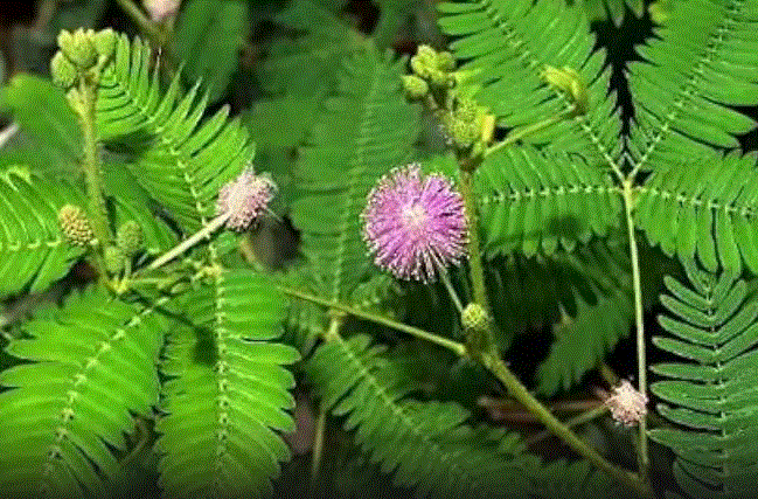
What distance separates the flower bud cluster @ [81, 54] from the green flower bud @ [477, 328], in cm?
7.9
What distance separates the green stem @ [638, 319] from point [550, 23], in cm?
5.9
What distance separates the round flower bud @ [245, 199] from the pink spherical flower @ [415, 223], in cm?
2.9
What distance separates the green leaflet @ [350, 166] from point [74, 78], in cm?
11.2
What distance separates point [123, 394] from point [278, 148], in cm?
17.9
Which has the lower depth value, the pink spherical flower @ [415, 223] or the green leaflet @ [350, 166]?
pink spherical flower
